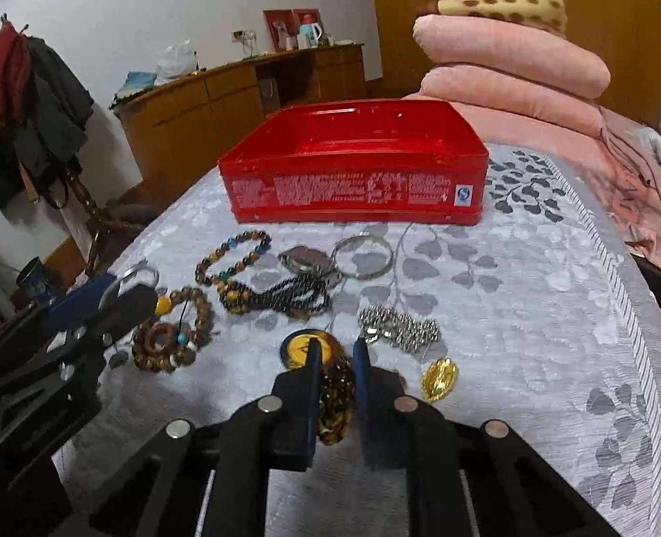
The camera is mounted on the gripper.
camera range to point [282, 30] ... 6 ft
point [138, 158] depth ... 5 ft
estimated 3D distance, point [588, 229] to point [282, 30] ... 9 ft
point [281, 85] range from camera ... 7 ft
